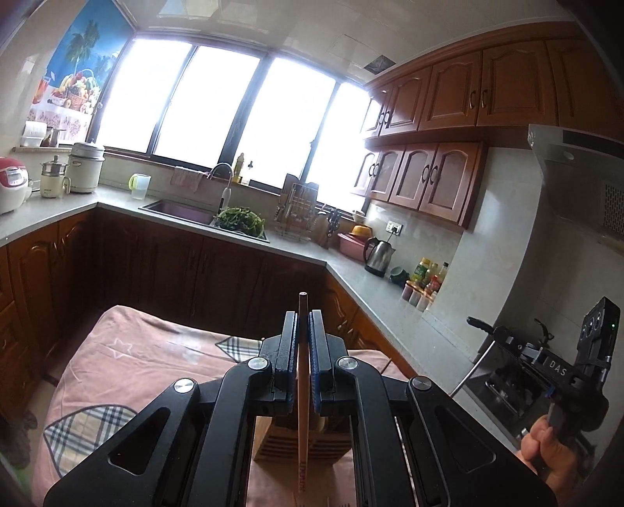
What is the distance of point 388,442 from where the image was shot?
1.70 inches

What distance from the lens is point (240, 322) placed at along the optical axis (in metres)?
1.423

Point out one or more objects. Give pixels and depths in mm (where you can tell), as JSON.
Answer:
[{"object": "pale wooden chopstick", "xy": [302, 410]}, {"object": "slatted wooden holder", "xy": [273, 445], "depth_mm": 258}, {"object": "pink cloth", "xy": [129, 351], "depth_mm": 368}]

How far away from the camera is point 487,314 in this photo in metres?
0.694

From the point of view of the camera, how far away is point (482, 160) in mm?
789

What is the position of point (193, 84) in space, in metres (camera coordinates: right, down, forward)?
(-0.891, -1.434, 1.487)

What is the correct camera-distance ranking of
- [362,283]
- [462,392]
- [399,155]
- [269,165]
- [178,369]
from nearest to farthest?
[178,369] → [462,392] → [362,283] → [399,155] → [269,165]

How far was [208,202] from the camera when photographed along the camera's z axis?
5.356ft

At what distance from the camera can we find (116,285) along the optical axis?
3.743ft

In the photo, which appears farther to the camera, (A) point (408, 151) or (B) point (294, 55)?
(B) point (294, 55)

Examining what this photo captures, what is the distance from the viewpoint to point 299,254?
1.380 metres

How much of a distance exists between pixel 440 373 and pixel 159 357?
0.749 meters

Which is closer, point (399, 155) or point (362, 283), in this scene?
point (362, 283)

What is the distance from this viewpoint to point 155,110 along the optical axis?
4.807 ft

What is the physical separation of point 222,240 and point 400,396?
4.118ft

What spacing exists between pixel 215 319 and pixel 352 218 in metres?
1.407

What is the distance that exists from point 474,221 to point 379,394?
109.3 cm

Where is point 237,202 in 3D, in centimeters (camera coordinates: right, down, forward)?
(-45.5, -38.7, 168.7)
